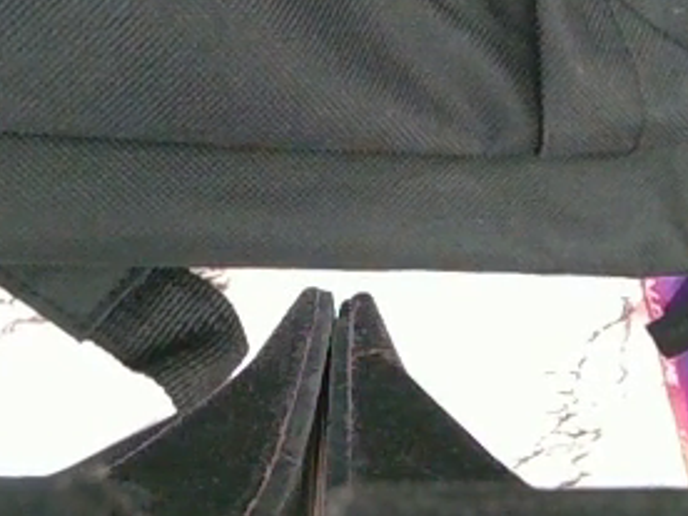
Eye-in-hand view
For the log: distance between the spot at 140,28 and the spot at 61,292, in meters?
roughly 0.071 m
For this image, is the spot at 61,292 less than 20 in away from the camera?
yes
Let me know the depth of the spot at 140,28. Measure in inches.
It's about 6.4 in away.
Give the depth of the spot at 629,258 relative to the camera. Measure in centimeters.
About 21.3 cm from the camera.
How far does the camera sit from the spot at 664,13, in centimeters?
I'd say 19.3 cm.
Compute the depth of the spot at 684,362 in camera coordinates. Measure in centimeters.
Roughly 25.6 cm from the viewpoint.
